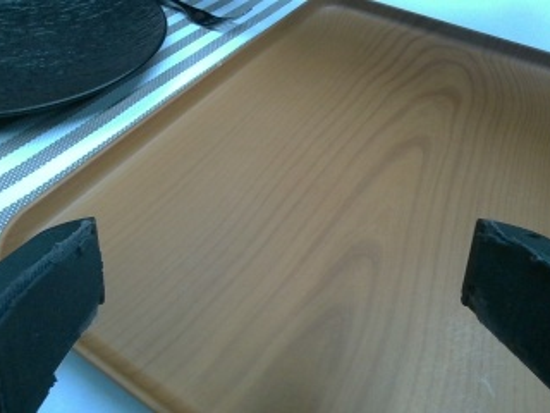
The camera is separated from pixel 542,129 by 10.6 in.
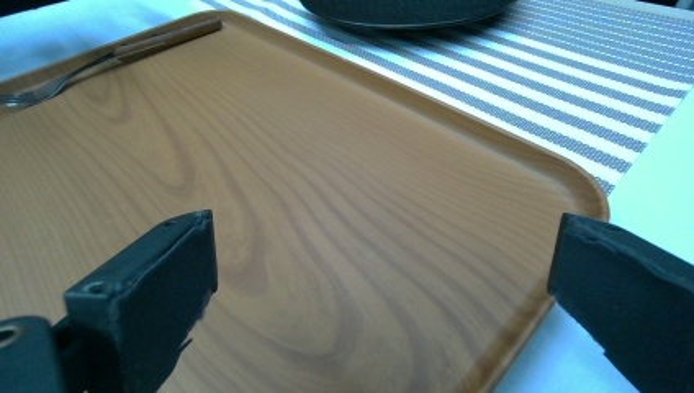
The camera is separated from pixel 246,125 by 9.1 in.
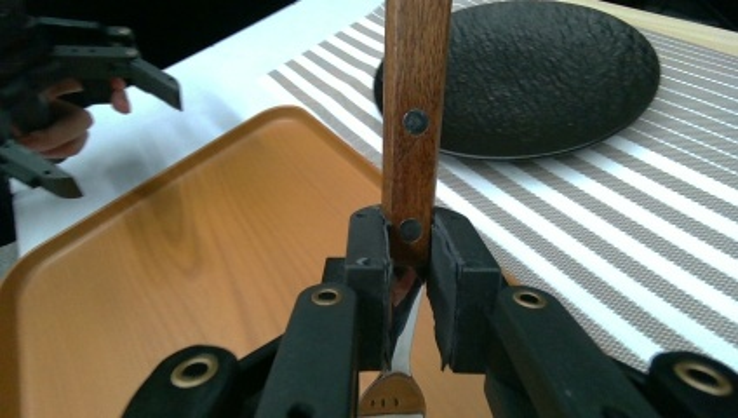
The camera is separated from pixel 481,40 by 13.4 in.
